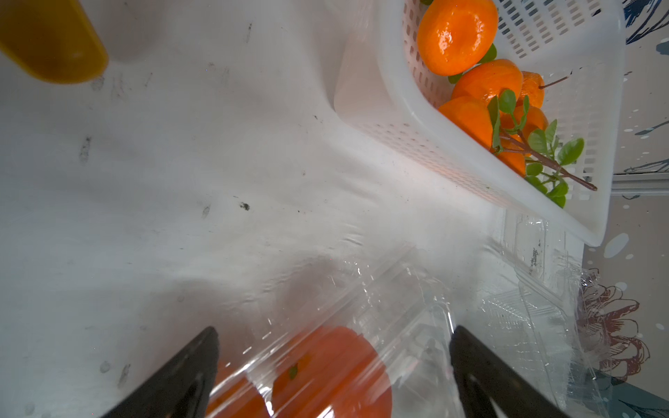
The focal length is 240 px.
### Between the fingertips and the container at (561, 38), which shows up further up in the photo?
the container at (561, 38)

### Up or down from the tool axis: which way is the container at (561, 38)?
up

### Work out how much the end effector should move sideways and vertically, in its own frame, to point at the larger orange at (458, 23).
right: 10.4 cm and up: 12.5 cm

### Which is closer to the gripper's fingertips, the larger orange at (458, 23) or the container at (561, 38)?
larger orange

